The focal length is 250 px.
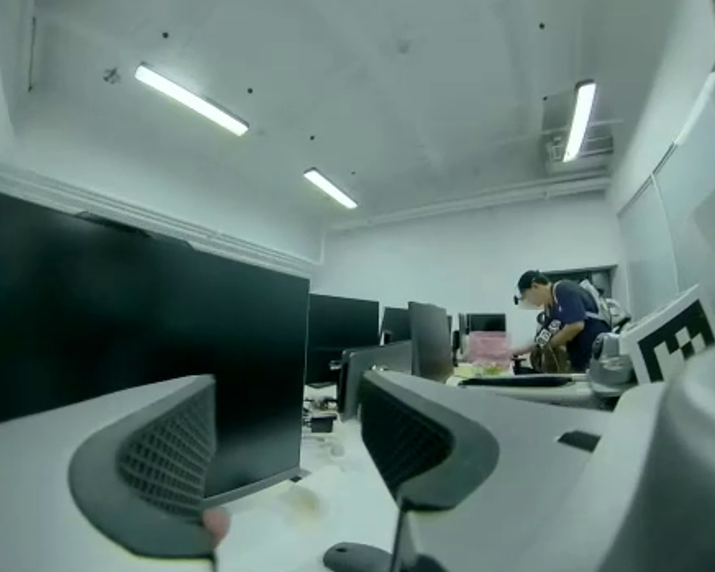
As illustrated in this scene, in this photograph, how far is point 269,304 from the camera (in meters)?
0.331

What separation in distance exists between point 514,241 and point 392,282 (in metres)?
2.146

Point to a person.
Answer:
(564, 320)

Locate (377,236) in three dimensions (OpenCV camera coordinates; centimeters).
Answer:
(41.0, -93.7, 477.2)

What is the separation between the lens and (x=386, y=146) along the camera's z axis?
333.3 centimetres

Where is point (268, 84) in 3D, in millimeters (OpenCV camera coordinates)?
(-878, -2210, 2055)

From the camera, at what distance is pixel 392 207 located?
4.641m

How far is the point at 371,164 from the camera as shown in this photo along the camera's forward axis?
3.701 m

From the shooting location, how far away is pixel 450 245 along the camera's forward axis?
4.263 metres

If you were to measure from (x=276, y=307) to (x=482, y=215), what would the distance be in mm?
4565

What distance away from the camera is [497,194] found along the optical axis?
151.54 inches

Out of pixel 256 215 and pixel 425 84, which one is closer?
pixel 425 84

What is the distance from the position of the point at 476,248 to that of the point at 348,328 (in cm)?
366.8

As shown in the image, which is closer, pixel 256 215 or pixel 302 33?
pixel 302 33

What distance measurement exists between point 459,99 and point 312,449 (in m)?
3.508

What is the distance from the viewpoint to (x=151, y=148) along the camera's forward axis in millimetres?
2187

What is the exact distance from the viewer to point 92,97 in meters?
1.345

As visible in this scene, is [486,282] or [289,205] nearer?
[486,282]
